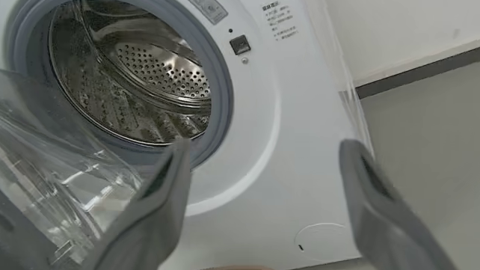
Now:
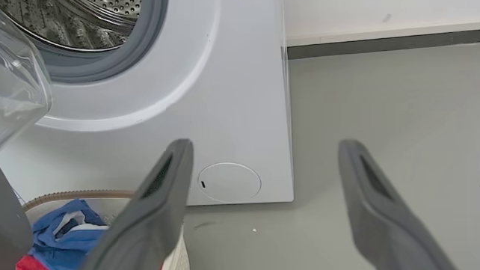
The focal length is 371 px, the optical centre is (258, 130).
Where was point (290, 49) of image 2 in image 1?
[360, 89]
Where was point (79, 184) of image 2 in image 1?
[190, 265]
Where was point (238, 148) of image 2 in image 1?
[327, 207]
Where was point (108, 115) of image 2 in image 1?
[202, 198]
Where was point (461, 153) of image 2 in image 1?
out of view
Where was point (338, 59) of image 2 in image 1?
[412, 86]
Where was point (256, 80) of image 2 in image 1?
[328, 142]
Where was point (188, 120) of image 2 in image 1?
[275, 187]
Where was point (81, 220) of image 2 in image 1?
out of view
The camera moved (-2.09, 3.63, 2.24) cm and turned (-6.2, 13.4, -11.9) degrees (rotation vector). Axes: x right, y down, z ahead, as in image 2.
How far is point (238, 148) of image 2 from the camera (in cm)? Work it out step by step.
Match in image 1: (327, 207)
Lens distortion: small
Without the rotation = (327, 207) rotated by (6.2, -13.4, 11.9) degrees = (227, 169)
Disparity in y = 169 - 148 = 21 px
Pixels from centre = 169 - 130 = 39 px
Depth = (focal length * move down - pixels from centre * move ahead) / disparity = (371 * 3.63 - 39 * 2.24) / 21 = (1346.73 - 87.36) / 21 = 1259.37 / 21 = 60.0 cm
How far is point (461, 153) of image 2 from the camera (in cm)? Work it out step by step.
Match in image 1: out of view, so can't triangulate
Estimated depth ≈ 76.2 cm
